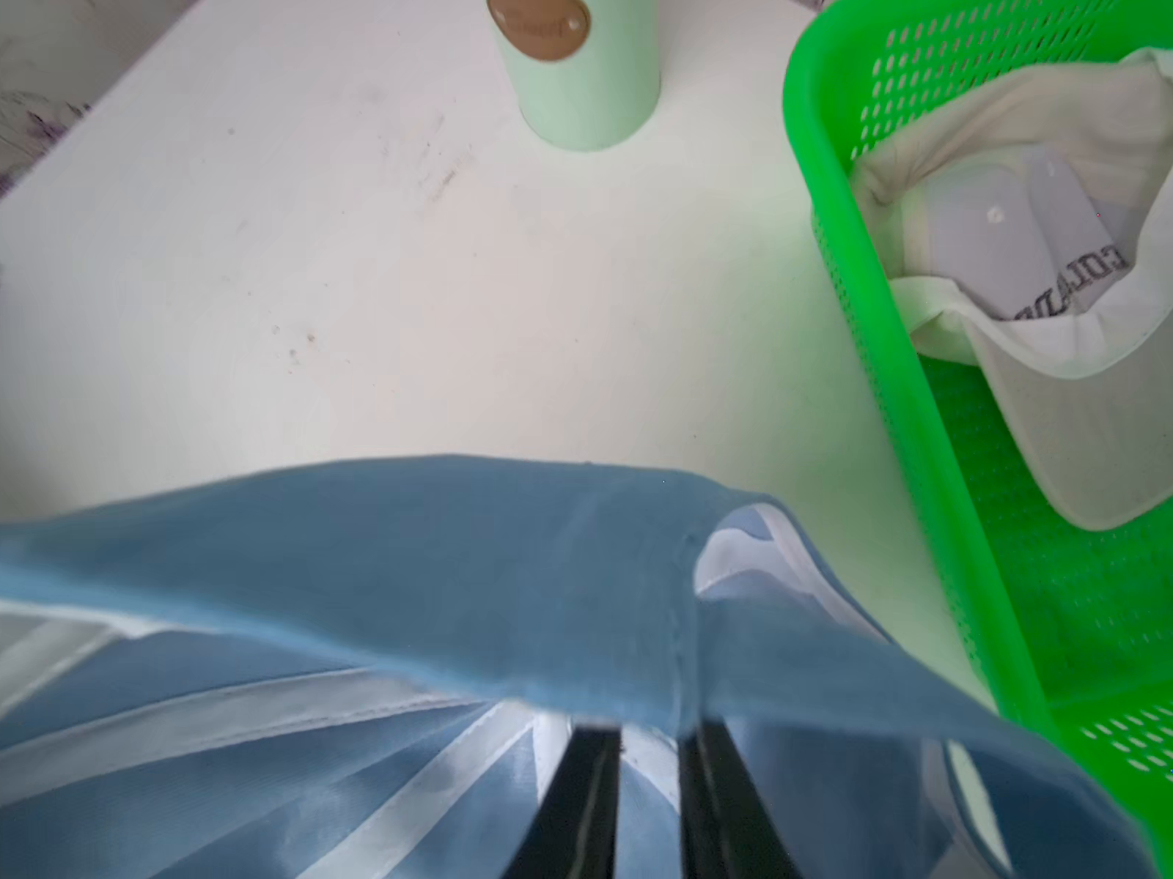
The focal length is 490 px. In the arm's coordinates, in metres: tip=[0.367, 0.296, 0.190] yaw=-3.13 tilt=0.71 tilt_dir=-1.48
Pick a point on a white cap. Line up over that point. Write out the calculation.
White cap: at (1149, 364)
Spot straight below the gripper: (643, 717)
Gap right in the image ≈ 0.255 m
Gap up in the image ≈ 0.125 m
Image right, in the arm's axes = (cos(yaw), sin(yaw)) = (cos(-3.13), sin(-3.13)) = (-1.000, -0.012)
Image up, in the arm's axes = (-sin(yaw), cos(yaw)) = (0.012, -1.000)
Move = gap right × image right + gap up × image up = 0.255 × (-1.000, -0.012) + 0.125 × (0.012, -1.000) = (-0.254, -0.128) m
Target = tip + move = (0.367, 0.296) + (-0.254, -0.128) = (0.113, 0.168) m
Length of the move = √((-0.254)² + (-0.128)²) = 0.284 m
Lined up before moving (within 0.02 m)? 0.284 ≥ 0.02, so no
